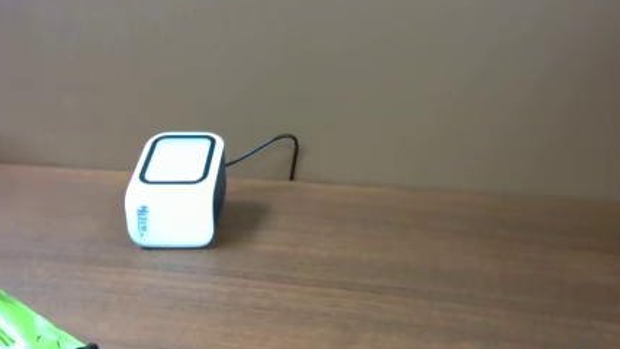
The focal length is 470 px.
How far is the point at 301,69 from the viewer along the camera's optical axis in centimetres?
59.0

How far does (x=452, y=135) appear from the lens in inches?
23.17

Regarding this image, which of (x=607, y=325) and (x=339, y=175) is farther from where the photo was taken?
(x=339, y=175)

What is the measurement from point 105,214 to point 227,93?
211mm

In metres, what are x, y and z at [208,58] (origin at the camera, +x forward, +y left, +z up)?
(0.607, 0.127, 0.145)

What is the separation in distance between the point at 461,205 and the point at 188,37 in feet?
1.307

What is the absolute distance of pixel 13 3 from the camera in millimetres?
625

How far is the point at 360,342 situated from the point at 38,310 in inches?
10.77

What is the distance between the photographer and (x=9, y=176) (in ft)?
2.224

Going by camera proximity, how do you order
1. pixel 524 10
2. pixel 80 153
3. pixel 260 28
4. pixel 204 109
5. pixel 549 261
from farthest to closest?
pixel 80 153
pixel 204 109
pixel 260 28
pixel 524 10
pixel 549 261

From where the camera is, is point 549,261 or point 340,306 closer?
point 340,306

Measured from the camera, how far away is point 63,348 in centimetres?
33.1

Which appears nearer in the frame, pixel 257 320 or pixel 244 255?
pixel 257 320

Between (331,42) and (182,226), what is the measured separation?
27.6 centimetres

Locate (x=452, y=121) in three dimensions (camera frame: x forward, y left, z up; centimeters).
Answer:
(58.1, -17.7, 6.5)

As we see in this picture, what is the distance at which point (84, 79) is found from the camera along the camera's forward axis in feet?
2.133

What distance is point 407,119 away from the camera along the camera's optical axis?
0.591m

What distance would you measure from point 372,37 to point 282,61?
11.4 cm

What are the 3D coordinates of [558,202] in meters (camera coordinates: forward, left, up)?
(0.576, -0.313, -0.036)

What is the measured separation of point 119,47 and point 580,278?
59.6 centimetres

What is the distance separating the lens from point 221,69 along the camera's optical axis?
610 mm

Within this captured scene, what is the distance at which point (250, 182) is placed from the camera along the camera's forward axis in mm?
644

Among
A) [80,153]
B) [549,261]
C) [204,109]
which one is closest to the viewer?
[549,261]
